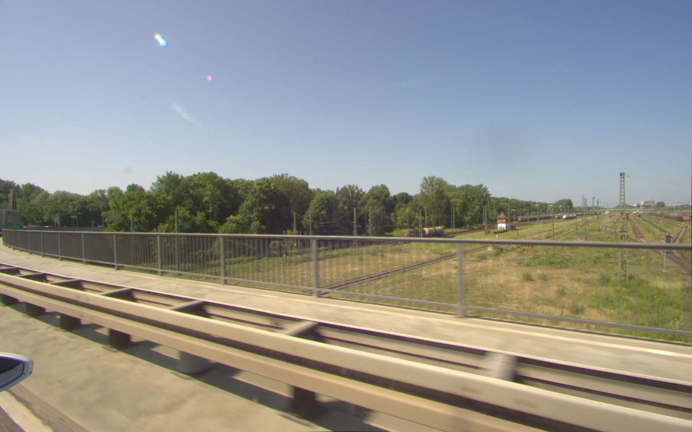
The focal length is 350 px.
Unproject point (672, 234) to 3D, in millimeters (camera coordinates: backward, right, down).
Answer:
(-53504, 49278, 1781)

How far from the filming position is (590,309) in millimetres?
34680

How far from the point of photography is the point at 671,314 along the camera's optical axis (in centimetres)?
3004

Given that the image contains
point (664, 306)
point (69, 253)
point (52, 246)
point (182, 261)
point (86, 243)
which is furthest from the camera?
point (664, 306)

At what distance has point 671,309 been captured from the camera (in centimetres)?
3337

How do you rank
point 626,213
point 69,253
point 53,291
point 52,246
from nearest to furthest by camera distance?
point 53,291, point 69,253, point 52,246, point 626,213

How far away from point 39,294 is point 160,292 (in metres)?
2.13

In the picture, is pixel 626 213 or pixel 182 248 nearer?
pixel 182 248

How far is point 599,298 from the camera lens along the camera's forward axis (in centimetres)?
3797

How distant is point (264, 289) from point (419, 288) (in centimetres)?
2060

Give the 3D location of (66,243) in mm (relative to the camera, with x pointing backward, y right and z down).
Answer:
(-12330, -9770, 695)

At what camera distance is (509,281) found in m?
49.8

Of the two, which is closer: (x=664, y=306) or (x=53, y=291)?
(x=53, y=291)

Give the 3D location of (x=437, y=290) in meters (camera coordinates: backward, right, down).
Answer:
(-45.26, 11.67, 8.36)

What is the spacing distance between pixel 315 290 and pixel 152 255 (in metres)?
40.4

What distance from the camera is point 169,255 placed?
8120mm

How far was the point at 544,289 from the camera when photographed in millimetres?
44665

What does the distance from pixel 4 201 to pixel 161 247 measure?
202ft

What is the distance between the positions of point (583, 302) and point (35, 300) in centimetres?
4470

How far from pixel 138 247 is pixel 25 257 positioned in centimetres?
801

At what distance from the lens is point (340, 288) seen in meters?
47.6

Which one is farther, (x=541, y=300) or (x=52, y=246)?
(x=541, y=300)

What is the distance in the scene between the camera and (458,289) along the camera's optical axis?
4589 cm
